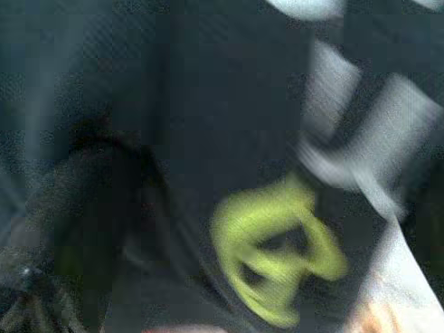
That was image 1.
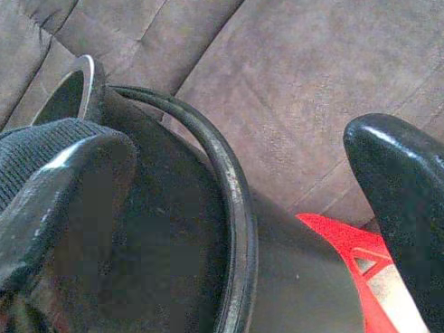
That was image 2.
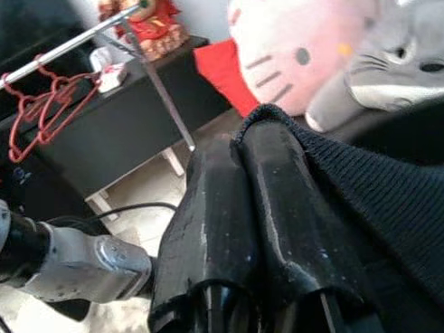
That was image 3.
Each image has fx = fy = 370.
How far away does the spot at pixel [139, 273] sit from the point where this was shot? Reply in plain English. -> The spot at pixel [139, 273] sits about 354mm away.
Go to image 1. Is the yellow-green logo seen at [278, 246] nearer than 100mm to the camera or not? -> Yes.
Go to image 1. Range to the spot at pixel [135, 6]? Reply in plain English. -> About 64mm from the camera.
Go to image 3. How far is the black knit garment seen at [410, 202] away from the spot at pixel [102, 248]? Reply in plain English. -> The distance is about 311mm.
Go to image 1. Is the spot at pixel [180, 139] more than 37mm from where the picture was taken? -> Yes.
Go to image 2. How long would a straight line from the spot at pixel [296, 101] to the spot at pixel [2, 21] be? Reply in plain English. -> Close to 716mm.
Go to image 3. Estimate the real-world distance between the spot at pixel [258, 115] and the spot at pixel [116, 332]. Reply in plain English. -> ~1097mm
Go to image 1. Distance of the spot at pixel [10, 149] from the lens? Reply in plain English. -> It's about 86mm away.
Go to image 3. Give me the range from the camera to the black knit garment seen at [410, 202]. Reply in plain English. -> Approximately 81mm.
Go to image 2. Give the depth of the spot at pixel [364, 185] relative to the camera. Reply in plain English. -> About 93mm from the camera.
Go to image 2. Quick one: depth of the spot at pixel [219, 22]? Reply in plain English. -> Approximately 708mm.
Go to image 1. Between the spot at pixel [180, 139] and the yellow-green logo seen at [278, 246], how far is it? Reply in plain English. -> It comes to 34mm.
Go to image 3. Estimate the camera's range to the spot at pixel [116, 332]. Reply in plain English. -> Approximately 1030mm.
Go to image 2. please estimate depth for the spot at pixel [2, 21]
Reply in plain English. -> The depth is 824mm.
